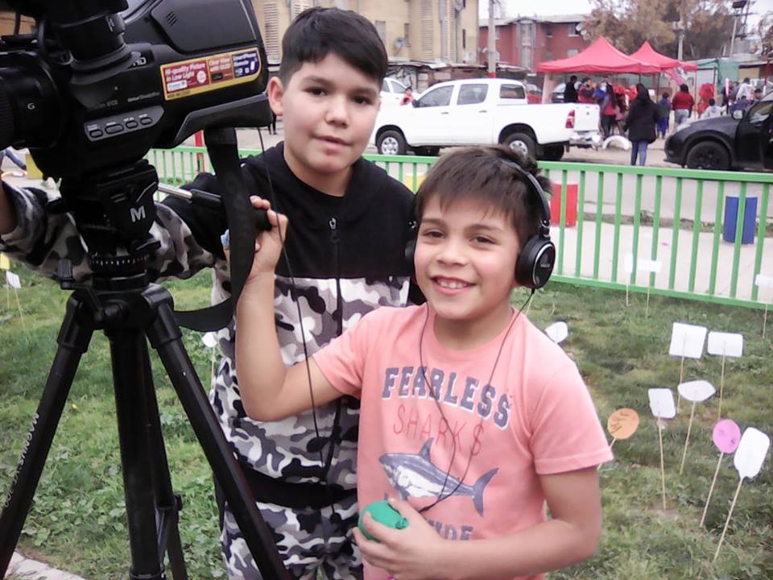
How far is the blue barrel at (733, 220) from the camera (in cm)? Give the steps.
Endpoints: (747, 196), (747, 244)
Real span: about 39.1 cm
Span in the image = 244 - 196 = 48 px
Focal length: about 770 px
Distance = focal length * real span / span in the image = 770 * 39.1 / 48 = 627.2 cm
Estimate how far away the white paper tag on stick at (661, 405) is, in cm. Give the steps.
Endpoints: (661, 387), (661, 419)
Real span: about 11.1 cm
Span in the image = 419 - 387 = 32 px
Distance = focal length * real span / span in the image = 770 * 11.1 / 32 = 267.1 cm
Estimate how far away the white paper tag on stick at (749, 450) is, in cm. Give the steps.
Endpoints: (760, 430), (741, 479)
Real span: about 17.2 cm
Span in the image = sqrt((760 - 741)^2 + (479 - 430)^2) = 53 px
Distance = focal length * real span / span in the image = 770 * 17.2 / 53 = 249.9 cm
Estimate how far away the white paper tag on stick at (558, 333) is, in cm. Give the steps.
Endpoints: (549, 338), (567, 323)
Real span: about 8.6 cm
Span in the image = sqrt((567 - 549)^2 + (338 - 323)^2) = 23 px
Distance = focal length * real span / span in the image = 770 * 8.6 / 23 = 287.9 cm
